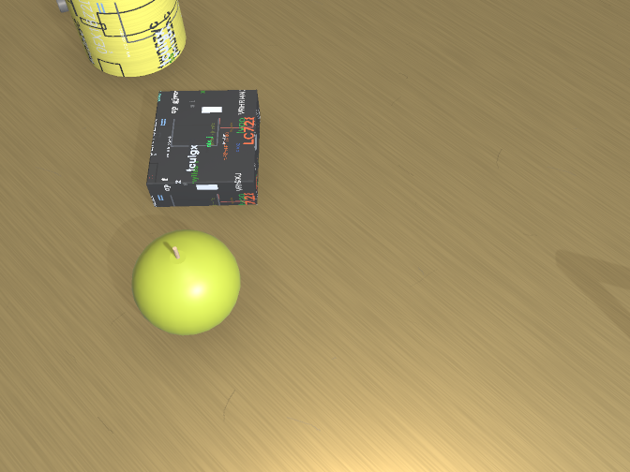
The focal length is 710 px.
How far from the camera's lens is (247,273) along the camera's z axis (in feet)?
1.624

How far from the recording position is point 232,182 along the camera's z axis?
19.75 inches

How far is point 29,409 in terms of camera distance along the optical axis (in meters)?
0.447

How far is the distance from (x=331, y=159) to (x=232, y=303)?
15.5 centimetres

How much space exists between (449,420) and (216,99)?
29.1cm

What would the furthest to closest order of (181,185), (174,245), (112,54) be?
(112,54) → (181,185) → (174,245)

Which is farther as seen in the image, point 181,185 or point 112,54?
point 112,54

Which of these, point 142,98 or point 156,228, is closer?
point 156,228

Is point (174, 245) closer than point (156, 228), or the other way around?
point (174, 245)

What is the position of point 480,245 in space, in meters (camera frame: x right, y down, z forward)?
(0.119, 0.007, 0.503)

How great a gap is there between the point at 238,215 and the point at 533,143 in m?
0.239

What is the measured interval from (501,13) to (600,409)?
37.0 centimetres

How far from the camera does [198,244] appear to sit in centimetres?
43.8

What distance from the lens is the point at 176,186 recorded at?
50.5 centimetres

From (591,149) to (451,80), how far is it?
0.421 feet

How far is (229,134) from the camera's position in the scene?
525mm

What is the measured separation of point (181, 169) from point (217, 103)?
67mm

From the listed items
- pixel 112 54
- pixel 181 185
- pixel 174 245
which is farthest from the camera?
pixel 112 54

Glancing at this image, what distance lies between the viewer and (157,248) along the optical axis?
1.436 ft

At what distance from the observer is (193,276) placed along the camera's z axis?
426 millimetres

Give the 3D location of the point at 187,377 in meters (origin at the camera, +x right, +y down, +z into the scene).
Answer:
(-0.081, 0.090, 0.455)

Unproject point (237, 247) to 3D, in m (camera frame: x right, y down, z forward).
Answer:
(-0.055, 0.008, 0.507)

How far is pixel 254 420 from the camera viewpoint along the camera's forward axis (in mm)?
439
